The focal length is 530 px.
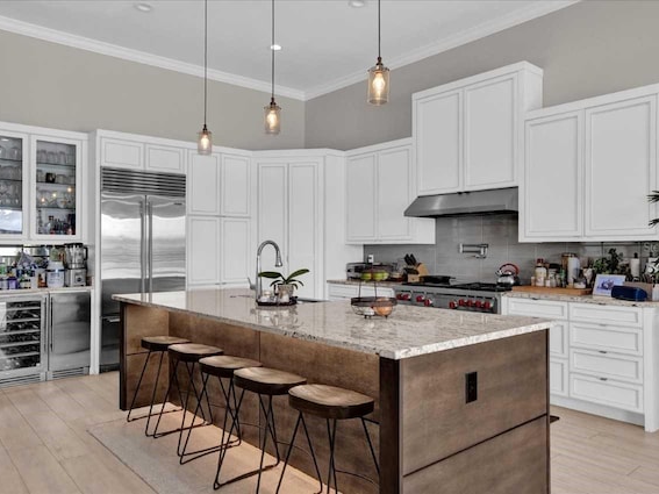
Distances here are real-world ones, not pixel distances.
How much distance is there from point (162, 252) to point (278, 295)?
277 cm

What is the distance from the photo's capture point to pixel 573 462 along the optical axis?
3.23 meters

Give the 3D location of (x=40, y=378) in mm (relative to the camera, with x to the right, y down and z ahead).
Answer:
(-2767, 1256, 5063)

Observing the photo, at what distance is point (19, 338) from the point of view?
4.99 meters

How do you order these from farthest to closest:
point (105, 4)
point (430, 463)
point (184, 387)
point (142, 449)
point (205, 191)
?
point (205, 191), point (105, 4), point (184, 387), point (142, 449), point (430, 463)

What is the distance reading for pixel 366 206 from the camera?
631cm

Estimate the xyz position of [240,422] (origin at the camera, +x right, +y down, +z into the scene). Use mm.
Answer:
(-582, 1142, 3452)

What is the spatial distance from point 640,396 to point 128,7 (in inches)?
214

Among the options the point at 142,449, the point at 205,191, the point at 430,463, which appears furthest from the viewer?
the point at 205,191

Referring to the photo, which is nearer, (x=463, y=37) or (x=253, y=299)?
(x=253, y=299)

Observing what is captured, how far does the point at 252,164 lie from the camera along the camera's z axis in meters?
6.60

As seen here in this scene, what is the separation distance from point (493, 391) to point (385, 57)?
4.84 metres

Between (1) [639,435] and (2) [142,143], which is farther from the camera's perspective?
(2) [142,143]

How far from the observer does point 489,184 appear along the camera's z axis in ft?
16.1

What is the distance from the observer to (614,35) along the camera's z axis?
449 cm

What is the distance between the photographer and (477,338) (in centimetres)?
223

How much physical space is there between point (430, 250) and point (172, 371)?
3114 millimetres

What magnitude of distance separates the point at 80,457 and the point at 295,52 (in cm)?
476

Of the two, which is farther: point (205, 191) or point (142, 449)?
point (205, 191)

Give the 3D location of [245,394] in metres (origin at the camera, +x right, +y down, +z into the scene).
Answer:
(-0.54, 0.95, 3.41)

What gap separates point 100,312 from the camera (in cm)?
538

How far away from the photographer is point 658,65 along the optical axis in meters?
4.24

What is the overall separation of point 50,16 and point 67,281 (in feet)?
8.66
